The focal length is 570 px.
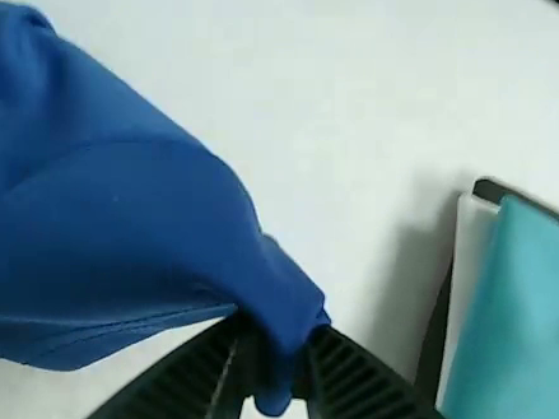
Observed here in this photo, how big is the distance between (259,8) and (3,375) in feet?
0.766

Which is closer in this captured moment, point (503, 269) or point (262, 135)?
point (503, 269)

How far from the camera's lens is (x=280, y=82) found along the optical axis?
1.077 feet

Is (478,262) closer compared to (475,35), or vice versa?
(478,262)

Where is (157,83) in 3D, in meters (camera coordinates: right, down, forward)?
(-0.065, -0.067, 0.314)

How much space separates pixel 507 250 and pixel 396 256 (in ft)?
0.206

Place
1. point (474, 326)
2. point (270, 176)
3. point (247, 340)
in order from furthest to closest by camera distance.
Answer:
point (270, 176) > point (474, 326) > point (247, 340)

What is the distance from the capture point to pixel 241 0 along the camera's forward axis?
33.8 centimetres

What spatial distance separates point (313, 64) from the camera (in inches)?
13.20

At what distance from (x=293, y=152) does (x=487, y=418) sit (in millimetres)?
166

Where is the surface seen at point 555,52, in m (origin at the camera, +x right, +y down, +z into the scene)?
(0.179, -0.101, 0.371)

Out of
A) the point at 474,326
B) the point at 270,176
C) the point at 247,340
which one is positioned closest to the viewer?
the point at 247,340

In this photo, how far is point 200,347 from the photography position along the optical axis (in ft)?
0.383

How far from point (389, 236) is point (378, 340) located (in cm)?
5.8

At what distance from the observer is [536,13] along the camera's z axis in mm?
377

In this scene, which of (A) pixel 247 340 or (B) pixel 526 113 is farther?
(B) pixel 526 113

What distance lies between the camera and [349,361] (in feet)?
0.362

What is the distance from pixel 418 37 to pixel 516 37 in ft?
0.223

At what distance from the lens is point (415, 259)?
313mm

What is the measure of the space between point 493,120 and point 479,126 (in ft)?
0.036

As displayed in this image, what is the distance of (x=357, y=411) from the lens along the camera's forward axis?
9.6 cm

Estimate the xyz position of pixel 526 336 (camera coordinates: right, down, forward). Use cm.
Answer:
(10.8, 5.6, 24.4)

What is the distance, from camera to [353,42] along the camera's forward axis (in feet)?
1.129
